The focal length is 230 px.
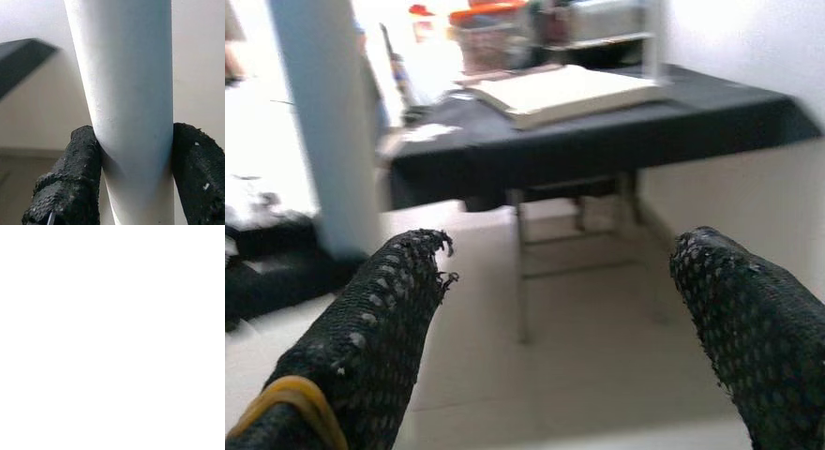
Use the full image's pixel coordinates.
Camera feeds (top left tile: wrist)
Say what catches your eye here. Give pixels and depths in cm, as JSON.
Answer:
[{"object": "tube", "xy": [125, 93], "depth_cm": 7.0}]

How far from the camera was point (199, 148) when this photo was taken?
2.87 inches

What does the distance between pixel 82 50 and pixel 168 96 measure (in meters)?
0.032

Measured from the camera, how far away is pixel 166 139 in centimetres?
8.1

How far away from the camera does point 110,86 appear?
7.0 cm

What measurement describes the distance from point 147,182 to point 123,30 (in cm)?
5.5

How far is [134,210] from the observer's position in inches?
3.65

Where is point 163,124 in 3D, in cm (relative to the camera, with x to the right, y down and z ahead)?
(1.8, 0.4, 7.8)

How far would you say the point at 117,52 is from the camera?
6.5cm

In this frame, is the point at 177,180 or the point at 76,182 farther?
the point at 177,180

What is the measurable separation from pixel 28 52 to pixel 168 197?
81.3cm

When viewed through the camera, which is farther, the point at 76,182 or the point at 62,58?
the point at 62,58

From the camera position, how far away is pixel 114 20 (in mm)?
62

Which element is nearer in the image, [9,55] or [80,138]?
[80,138]

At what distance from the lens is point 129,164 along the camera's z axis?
81 millimetres

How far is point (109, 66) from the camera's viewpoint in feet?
0.222

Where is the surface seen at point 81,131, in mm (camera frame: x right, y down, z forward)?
(-13, 8, 92)
